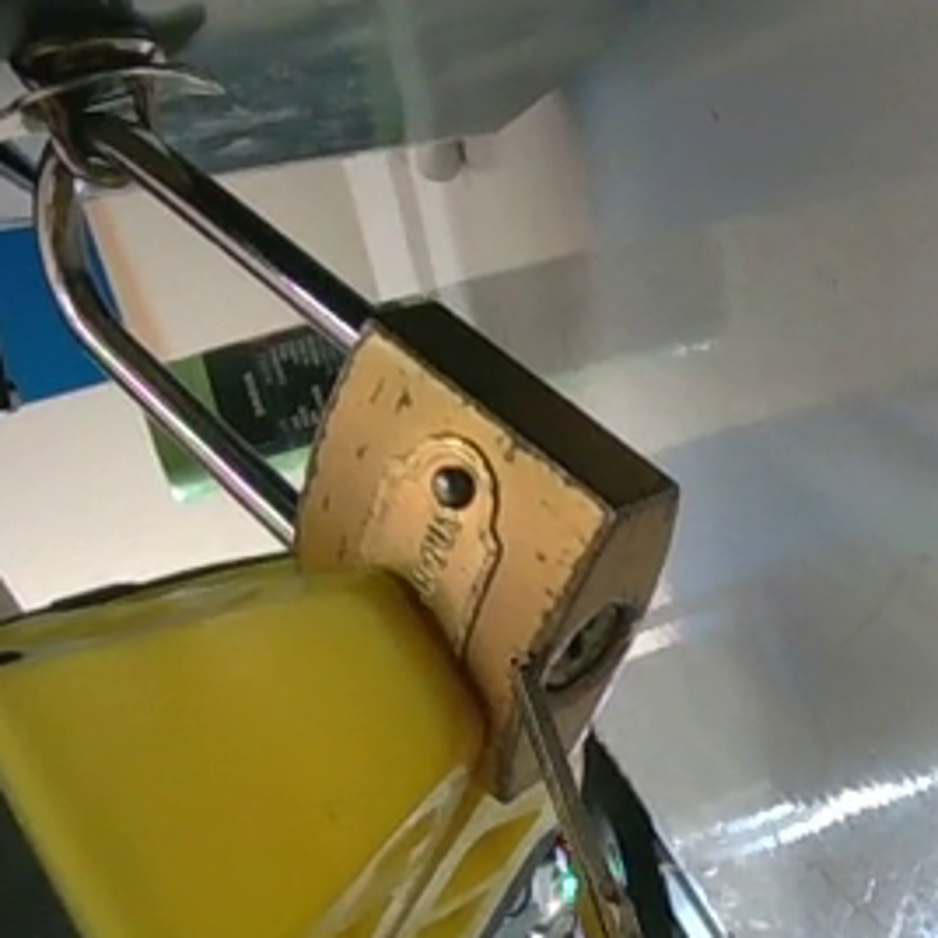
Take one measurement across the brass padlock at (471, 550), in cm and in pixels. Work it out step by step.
Real size ≈ 3.0 cm
Opposite edges: (321, 437), (618, 660)
Size in the image = √((618 − 321)² + (660 − 437)²) = 371 px
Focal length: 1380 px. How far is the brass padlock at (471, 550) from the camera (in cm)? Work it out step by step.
Depth = focal length × real size ÷ size in the image = 1380 × 3.0 ÷ 371 = 11.2 cm
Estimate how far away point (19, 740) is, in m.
0.102
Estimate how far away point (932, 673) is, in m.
0.161
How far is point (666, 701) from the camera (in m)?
0.318
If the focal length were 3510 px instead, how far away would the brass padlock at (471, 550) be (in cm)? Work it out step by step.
Depth = focal length × real size ÷ size in the image = 3510 × 3.0 ÷ 371 = 28.4 cm
